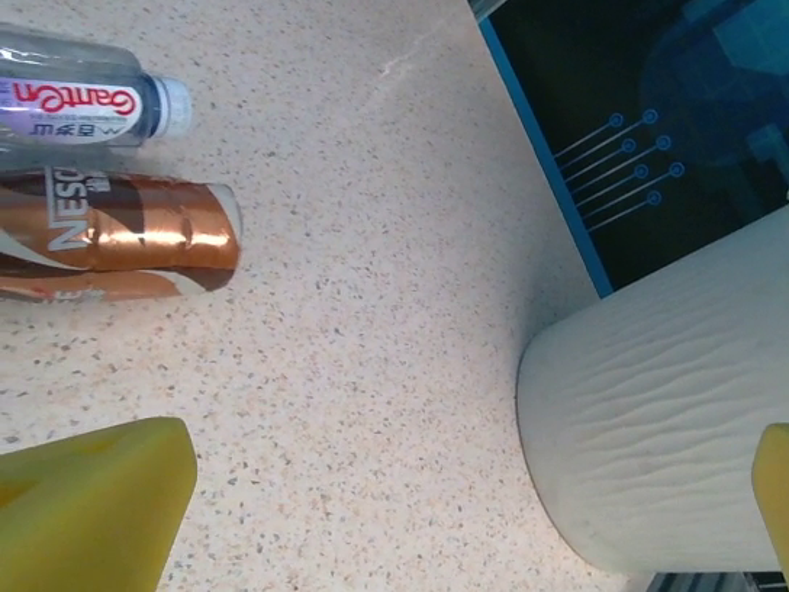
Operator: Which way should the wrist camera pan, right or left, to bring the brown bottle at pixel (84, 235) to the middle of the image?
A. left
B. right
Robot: A.
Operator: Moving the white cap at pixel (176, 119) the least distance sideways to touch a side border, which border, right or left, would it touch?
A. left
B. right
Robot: A.
